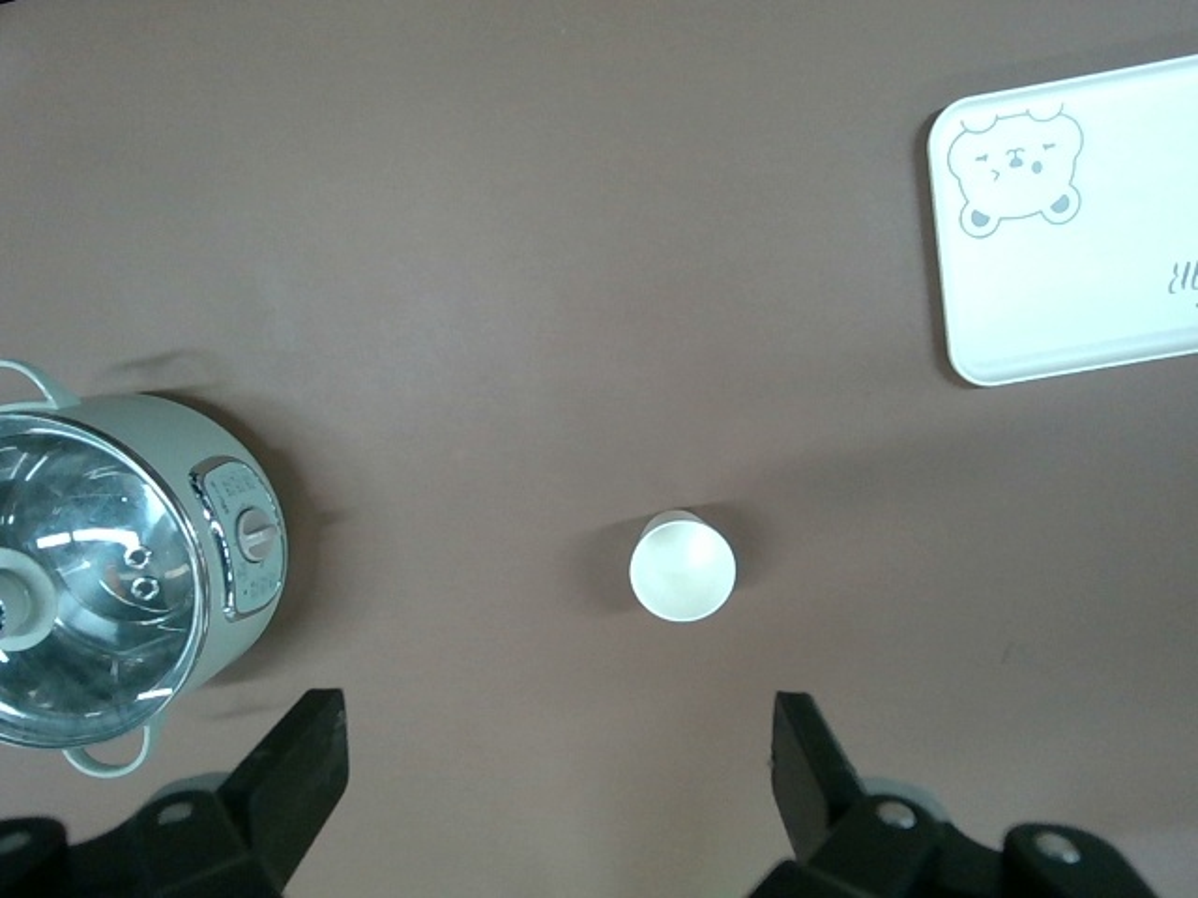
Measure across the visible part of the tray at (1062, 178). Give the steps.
True span ≈ 21.9 cm
Edge pixels: (1059, 82), (1090, 366)
Span in pixels = √((1090 - 1059)² + (366 - 82)²) = 286 px
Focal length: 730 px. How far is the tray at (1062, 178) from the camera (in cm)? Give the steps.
Distance from the camera = focal length × true span / span in pixels = 730 × 21.9 / 286 = 55.9 cm
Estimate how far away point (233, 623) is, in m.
0.529
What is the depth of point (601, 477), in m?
0.609
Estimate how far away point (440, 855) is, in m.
0.668
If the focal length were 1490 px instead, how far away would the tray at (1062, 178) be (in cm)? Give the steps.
Distance from the camera = focal length × true span / span in pixels = 1490 × 21.9 / 286 = 114.1 cm
